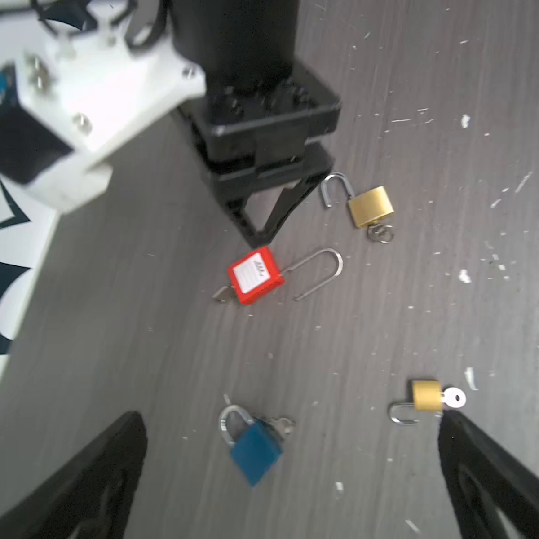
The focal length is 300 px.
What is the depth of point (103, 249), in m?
0.397
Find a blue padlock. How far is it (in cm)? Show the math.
Position in the image: (255, 452)
Endpoints: (227, 407), (268, 470)
Size in the image = √((268 - 227)² + (470 - 407)²) = 75 px
Physical size ≈ 6.5 cm
Depth = focal length × physical size / size in the image = 300 × 6.5 / 75 = 26.0 cm
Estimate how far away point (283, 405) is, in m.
0.280
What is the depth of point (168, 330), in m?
0.337
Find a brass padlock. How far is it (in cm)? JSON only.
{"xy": [369, 206], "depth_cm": 28.3}
